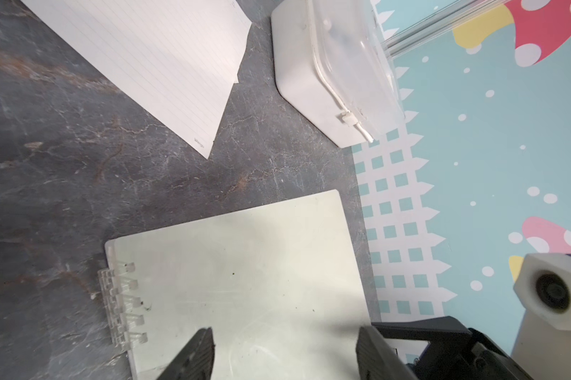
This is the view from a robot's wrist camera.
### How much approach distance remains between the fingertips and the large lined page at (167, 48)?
About 6.8in.

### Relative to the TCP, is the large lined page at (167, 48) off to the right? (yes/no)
No.

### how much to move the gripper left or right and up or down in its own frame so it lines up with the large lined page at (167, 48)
Left: 3.8in / up: 4.3in.

